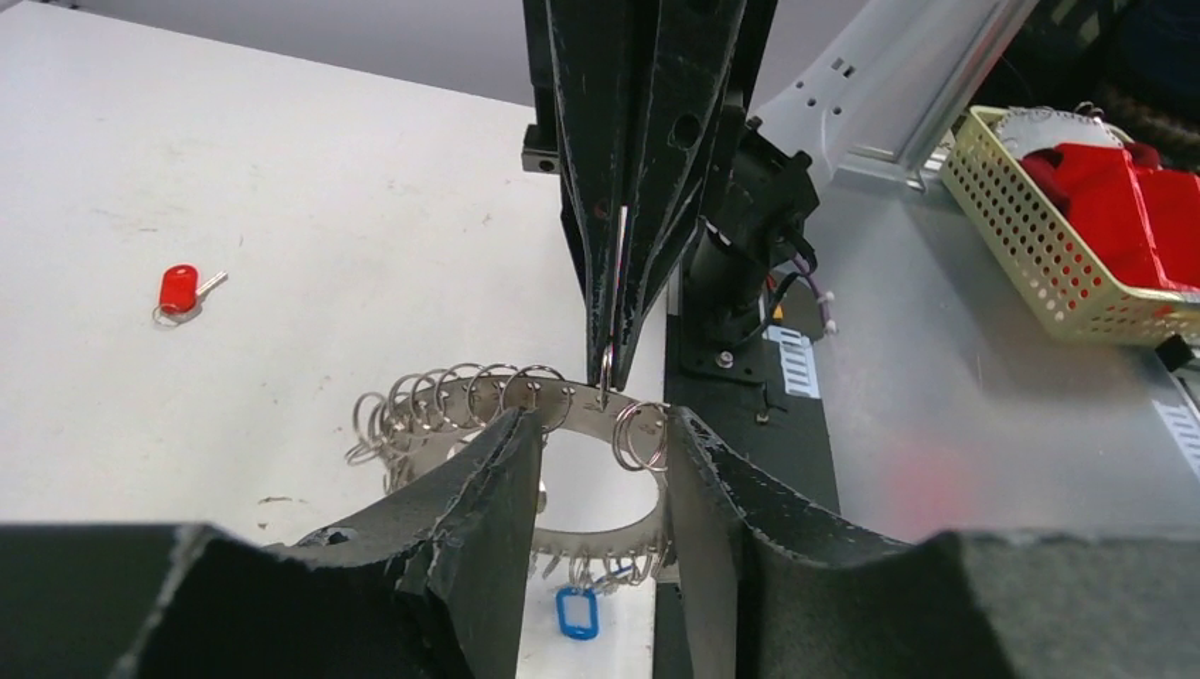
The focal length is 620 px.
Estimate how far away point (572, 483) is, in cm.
40.0
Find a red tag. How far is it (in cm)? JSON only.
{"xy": [181, 279], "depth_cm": 43.6}
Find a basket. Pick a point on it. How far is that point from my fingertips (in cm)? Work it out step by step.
Where the fingertips would meet: at (601, 422), depth ~ 14.9 cm
Basket: at (1088, 310), depth ~ 55.2 cm
Ahead = object depth - fingertip depth = 55.2 - 14.9 = 40.3 cm
Right of the fingertips ~ 44.0 cm
Down from the fingertips ~ -5.1 cm
Distance = sqrt(ahead**2 + right**2 + down**2) = sqrt(40.3**2 + 44.0**2 + (-5.1)**2) = 59.9 cm
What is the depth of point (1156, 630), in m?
0.031
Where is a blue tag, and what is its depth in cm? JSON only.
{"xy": [572, 600], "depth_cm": 35.3}
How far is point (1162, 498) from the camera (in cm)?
49.1
